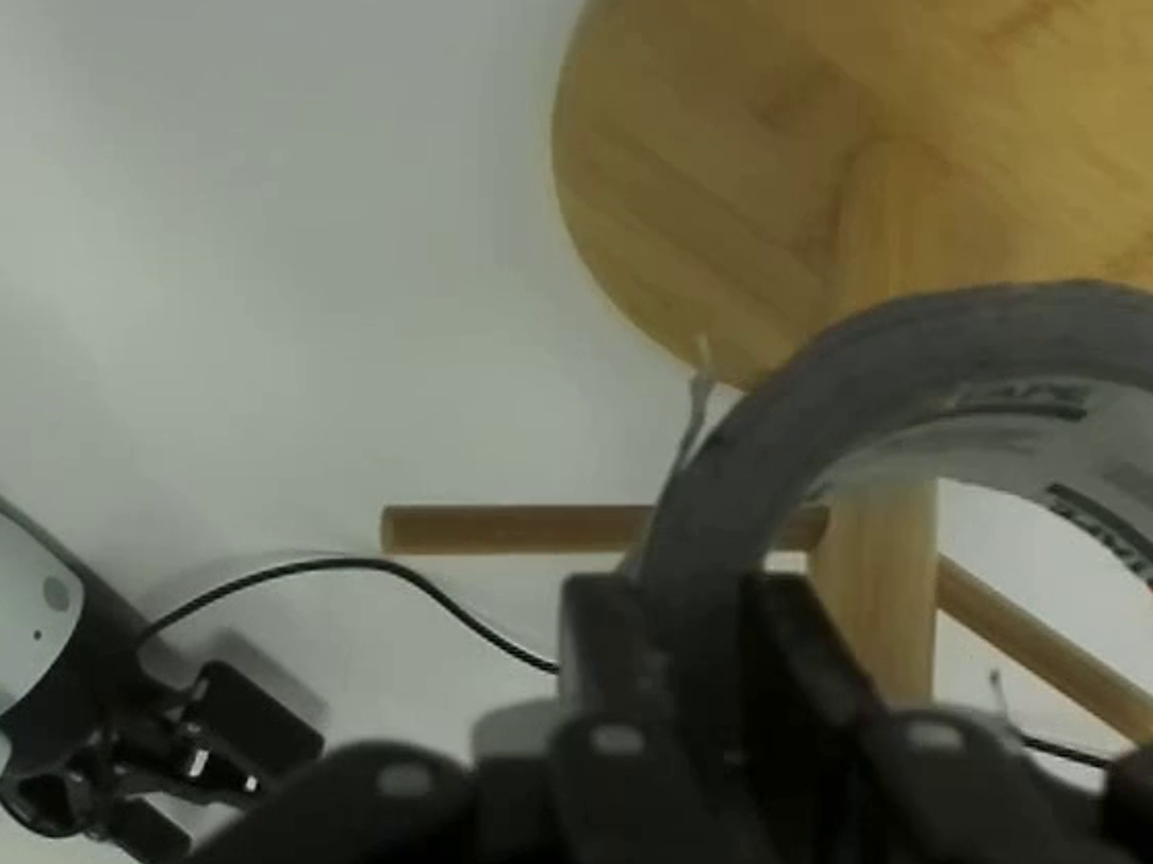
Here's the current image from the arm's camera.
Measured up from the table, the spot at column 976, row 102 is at 2.0cm.
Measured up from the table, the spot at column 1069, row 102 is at 1.9cm.
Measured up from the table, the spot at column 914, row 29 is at 1.9cm.
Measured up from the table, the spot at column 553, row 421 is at 0.0cm.
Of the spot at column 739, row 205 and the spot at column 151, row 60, the spot at column 151, row 60 is lower.
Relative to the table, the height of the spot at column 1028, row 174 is 2.1cm.
